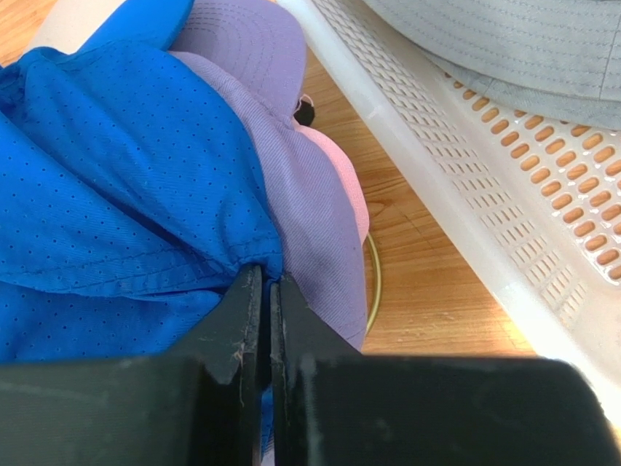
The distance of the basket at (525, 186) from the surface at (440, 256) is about 0.066 m.
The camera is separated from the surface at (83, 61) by 0.141 m.
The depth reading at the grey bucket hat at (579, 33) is 0.259 m.
